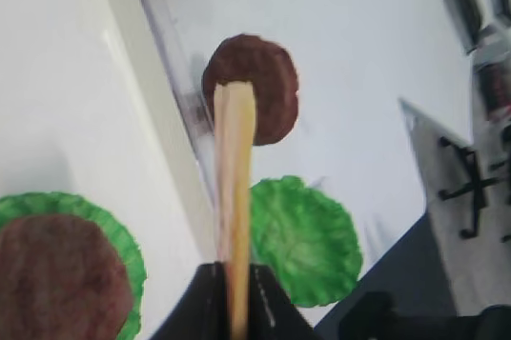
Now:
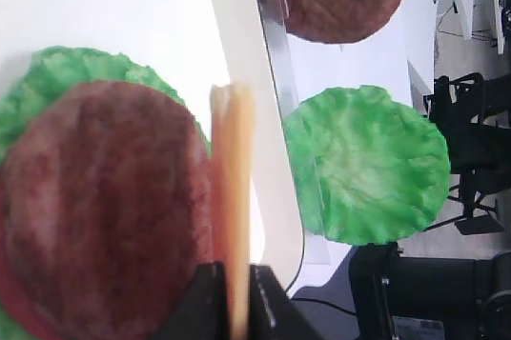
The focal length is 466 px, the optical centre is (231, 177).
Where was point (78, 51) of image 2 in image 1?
[21, 196]
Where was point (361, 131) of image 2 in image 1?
[290, 212]
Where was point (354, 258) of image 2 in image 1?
[344, 318]
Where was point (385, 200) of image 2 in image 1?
[319, 267]
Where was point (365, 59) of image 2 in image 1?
[339, 137]
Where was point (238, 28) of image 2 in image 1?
[173, 146]
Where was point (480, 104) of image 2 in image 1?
out of view
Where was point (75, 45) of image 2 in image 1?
[34, 183]
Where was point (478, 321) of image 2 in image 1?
out of view
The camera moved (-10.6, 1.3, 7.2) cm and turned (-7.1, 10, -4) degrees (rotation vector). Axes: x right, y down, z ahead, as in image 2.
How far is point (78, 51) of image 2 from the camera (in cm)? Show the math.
In image 1: (21, 196)
Lens distortion: small
Without the rotation = (21, 196) rotated by (7.1, -10, 4) degrees = (-87, 118)
Disparity in x = -87 - 78 = -165 px
Pixels from centre = -87 - 231 = -318 px
Depth = (focal length × move right - pixels from centre × move ahead) / disparity = (466 × (-10.6) - (-318) × 7.2) / (-165) = (-4939.6 - (-2289.6)) / (-165) = -2650 / (-165) = 16.1 cm
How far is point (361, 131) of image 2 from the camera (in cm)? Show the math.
In image 1: (290, 212)
Lens distortion: small
Without the rotation = (290, 212) rotated by (7.1, -10, 4) degrees = (208, 155)
Disparity in x = 208 - 361 = -153 px
Pixels from centre = 208 - 231 = -23 px
Depth = (focal length × move right - pixels from centre × move ahead) / disparity = (466 × (-10.6) - (-23) × 7.2) / (-153) = (-4939.6 - (-165.6)) / (-153) = -4774 / (-153) = 31.2 cm
